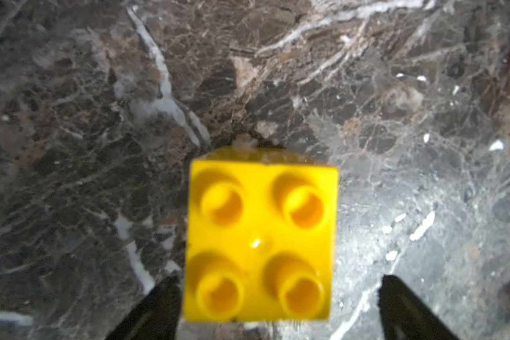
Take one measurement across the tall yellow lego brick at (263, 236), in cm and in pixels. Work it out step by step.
Real size ≈ 3.1 cm
Edge pixels: (187, 233), (334, 240)
Apparent size = √((334 - 187)² + (240 - 233)²) = 147 px
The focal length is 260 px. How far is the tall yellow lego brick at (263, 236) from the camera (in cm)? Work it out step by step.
Depth = focal length × real size / apparent size = 260 × 3.1 / 147 = 5.5 cm
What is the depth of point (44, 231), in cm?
12.3
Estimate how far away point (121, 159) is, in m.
0.126
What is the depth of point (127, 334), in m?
0.068
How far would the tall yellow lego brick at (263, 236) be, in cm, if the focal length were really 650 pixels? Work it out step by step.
Depth = focal length × real size / apparent size = 650 × 3.1 / 147 = 13.7 cm
